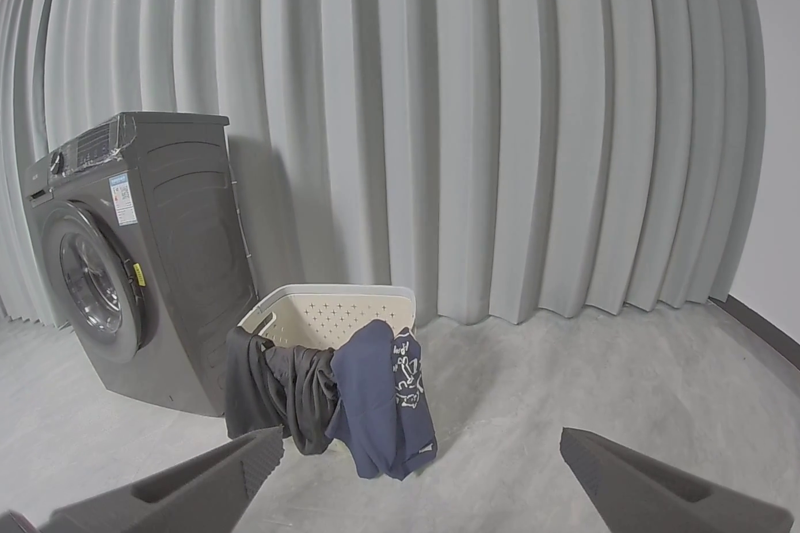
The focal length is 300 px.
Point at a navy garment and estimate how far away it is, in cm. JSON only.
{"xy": [381, 421], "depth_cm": 52.3}
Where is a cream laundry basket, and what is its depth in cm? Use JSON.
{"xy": [316, 316], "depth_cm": 79.3}
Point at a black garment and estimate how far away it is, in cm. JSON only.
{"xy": [285, 387], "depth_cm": 55.0}
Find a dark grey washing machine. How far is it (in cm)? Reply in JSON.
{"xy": [143, 206], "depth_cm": 49.7}
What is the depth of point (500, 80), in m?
0.870
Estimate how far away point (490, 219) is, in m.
1.044
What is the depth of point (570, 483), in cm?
55.9
